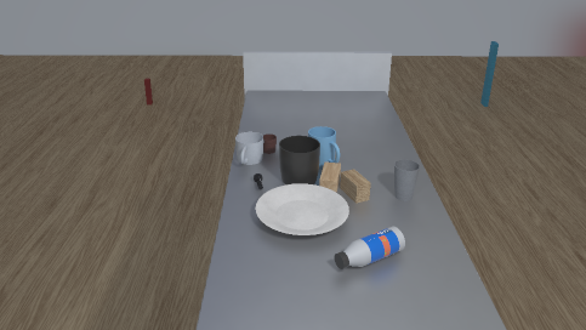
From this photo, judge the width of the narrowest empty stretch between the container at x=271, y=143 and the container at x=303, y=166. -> about 10.6 cm
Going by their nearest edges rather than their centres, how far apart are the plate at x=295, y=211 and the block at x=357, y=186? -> about 3.4 cm
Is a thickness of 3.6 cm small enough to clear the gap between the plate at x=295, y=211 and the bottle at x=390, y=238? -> yes
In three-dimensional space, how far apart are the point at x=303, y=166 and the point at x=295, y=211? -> about 12.1 cm
